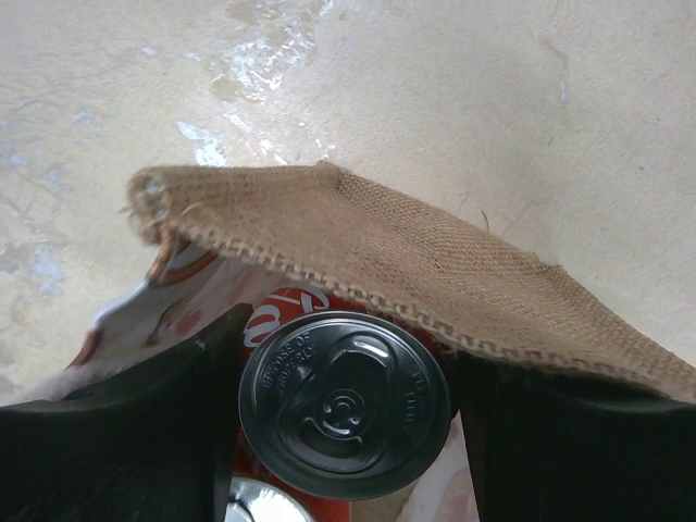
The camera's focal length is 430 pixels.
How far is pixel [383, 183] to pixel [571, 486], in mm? My estimate is 176 millimetres.
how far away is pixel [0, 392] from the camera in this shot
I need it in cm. Looks like 27.0 centimetres.
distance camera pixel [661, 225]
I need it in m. Maybe 0.211 metres.
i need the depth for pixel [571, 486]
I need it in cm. Pixel [571, 486] sits about 6.1 centimetres away.
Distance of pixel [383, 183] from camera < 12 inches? Yes
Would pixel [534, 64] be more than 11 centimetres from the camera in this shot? Yes
